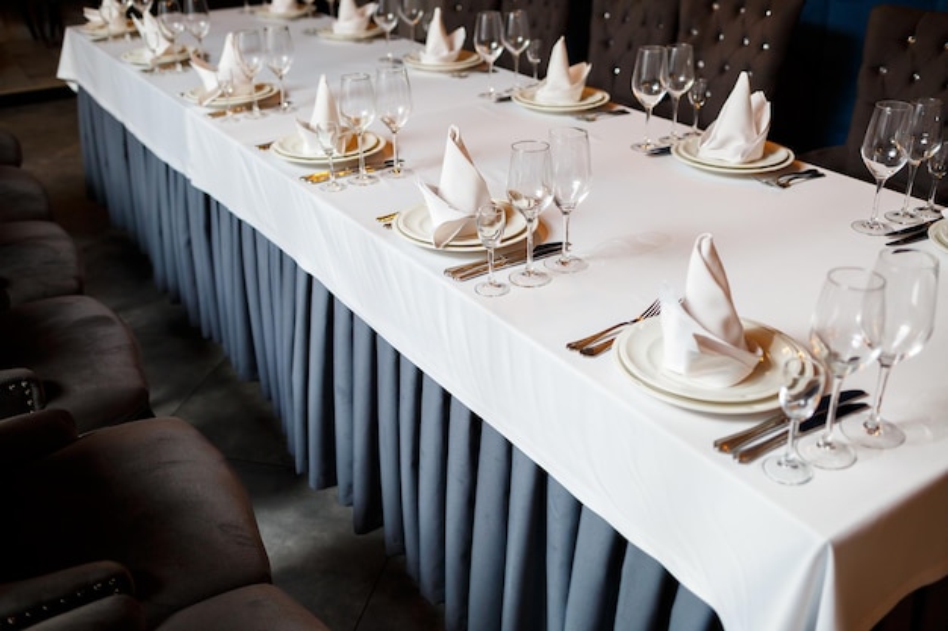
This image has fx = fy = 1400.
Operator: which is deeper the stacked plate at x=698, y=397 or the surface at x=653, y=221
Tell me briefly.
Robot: The surface at x=653, y=221 lies farther out.
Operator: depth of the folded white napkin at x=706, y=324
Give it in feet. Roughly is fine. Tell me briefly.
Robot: I'd estimate 6 feet.
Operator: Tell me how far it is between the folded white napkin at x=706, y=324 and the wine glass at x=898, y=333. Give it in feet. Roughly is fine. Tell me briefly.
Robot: Roughly 1 foot.
